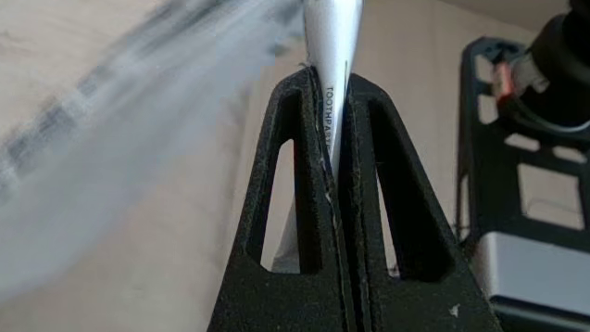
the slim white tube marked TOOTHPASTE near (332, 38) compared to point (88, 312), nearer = The slim white tube marked TOOTHPASTE near (332, 38)
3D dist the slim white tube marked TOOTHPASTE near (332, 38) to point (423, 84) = 131.3 cm
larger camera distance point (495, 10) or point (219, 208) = Point (495, 10)
